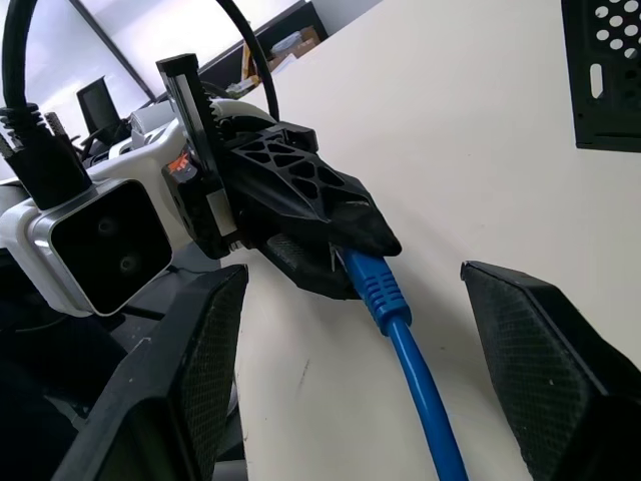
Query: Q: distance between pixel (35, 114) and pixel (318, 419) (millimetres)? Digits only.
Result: 175
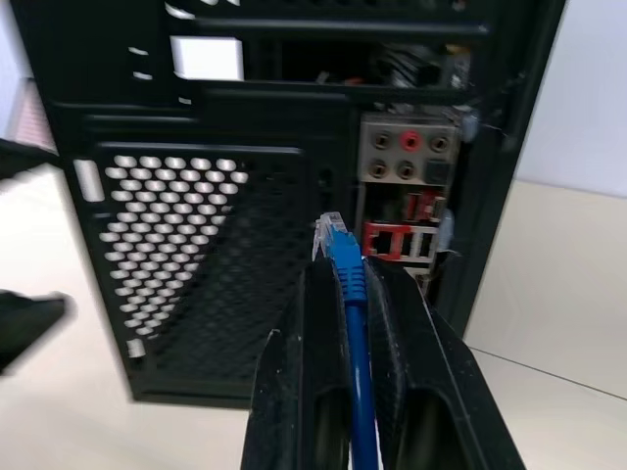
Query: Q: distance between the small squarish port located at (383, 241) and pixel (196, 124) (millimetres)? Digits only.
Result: 96
